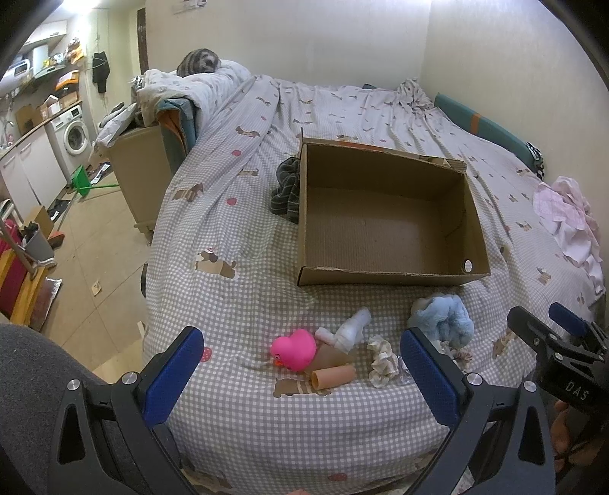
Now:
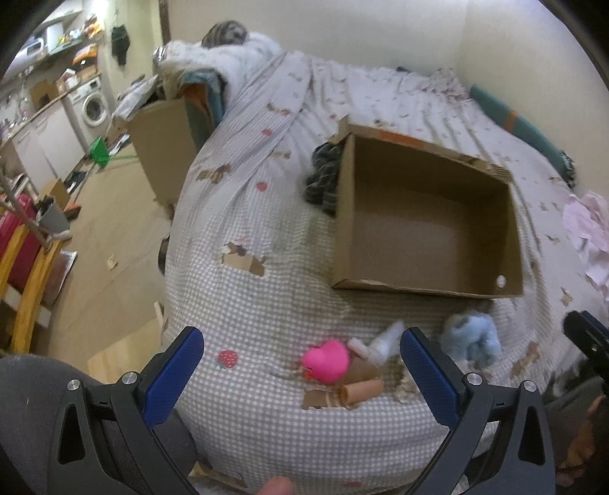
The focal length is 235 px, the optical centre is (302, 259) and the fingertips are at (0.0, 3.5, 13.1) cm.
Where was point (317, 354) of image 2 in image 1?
[285, 344]
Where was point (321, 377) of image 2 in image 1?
[291, 365]
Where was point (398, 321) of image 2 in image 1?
[363, 309]
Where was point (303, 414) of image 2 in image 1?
[275, 401]
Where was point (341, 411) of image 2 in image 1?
[313, 397]
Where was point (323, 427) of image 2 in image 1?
[297, 413]
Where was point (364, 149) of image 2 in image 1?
[316, 154]
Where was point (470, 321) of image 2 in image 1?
[435, 301]
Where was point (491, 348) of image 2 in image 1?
[463, 326]
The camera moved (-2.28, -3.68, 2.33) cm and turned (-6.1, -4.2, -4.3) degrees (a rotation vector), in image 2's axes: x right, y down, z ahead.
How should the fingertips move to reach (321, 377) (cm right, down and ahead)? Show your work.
Same point in image 1: (291, 365)
Lens distortion: too large to triangulate
Estimated depth ≈ 22.1 cm
Right of the camera ≈ 2.1 cm
Down from the camera ≈ 12.3 cm
From the fingertips = (right, down, depth) - fingertips = (2.1, 12.3, 22.1) - (0.0, 3.5, 13.1) = (2.1, 8.8, 9.0) cm
Between the fingers? no
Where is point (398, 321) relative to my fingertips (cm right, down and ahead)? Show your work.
Same point in image 1: (363, 309)
Lens distortion: too large to triangulate
Estimated depth ≈ 26.2 cm
Right of the camera ≈ 11.7 cm
Down from the camera ≈ 7.7 cm
From the fingertips = (right, down, depth) - fingertips = (11.7, 7.7, 26.2) - (0.0, 3.5, 13.1) = (11.7, 4.2, 13.1) cm
Between the fingers? no
